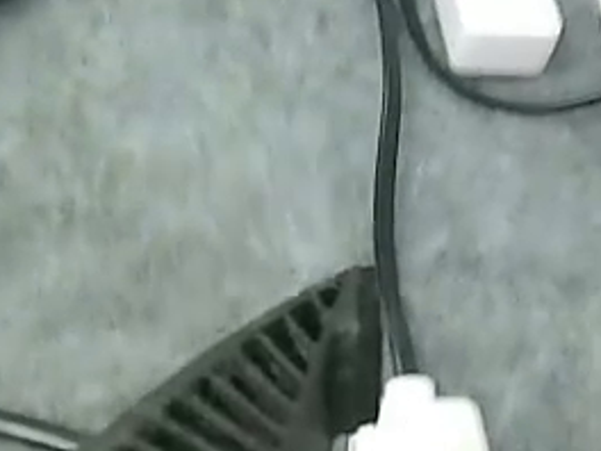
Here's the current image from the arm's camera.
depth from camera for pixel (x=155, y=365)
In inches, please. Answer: 9.7 in.
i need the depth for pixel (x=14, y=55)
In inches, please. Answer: 11.1 in.
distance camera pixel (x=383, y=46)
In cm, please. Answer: 28.4 cm.
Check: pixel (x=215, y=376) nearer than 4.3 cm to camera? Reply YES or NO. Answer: NO.
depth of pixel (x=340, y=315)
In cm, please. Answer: 11.9 cm.
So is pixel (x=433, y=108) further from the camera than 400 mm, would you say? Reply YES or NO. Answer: NO.
